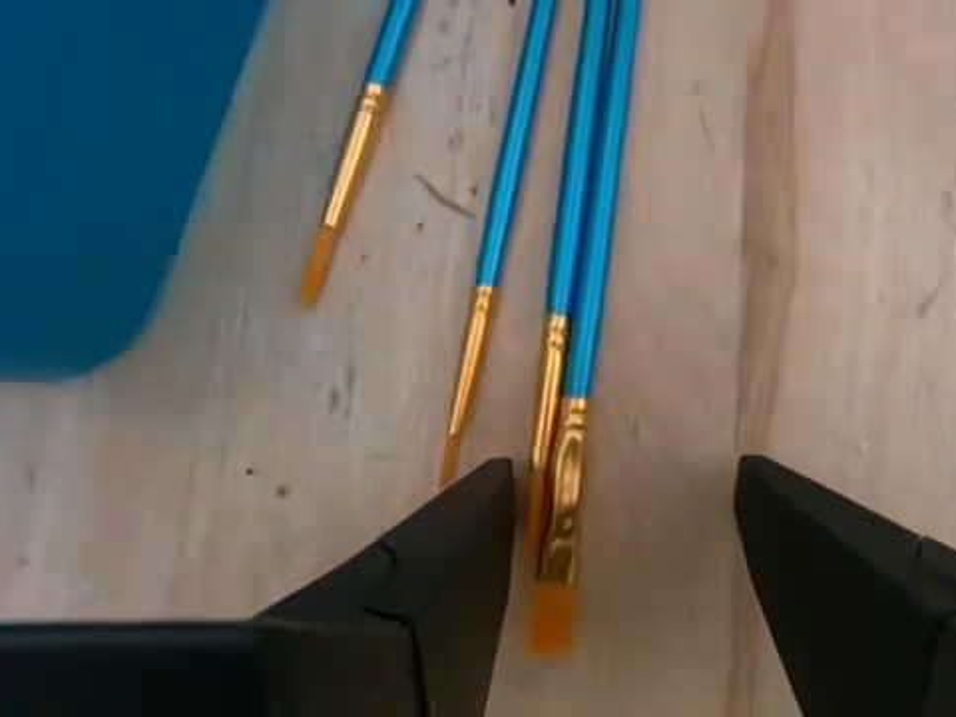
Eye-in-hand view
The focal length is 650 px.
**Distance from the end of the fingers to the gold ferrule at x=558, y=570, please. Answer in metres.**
0.019

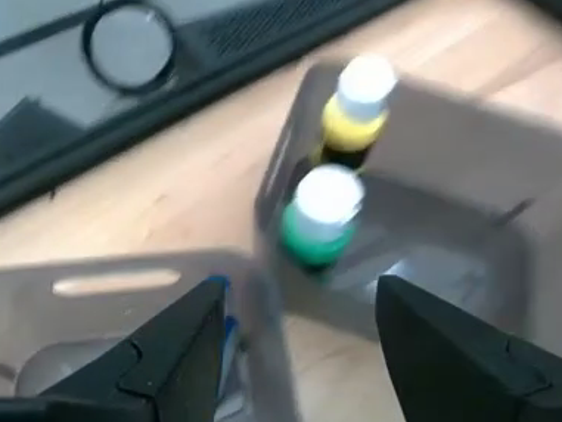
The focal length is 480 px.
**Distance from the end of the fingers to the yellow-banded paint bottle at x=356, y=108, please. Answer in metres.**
0.166

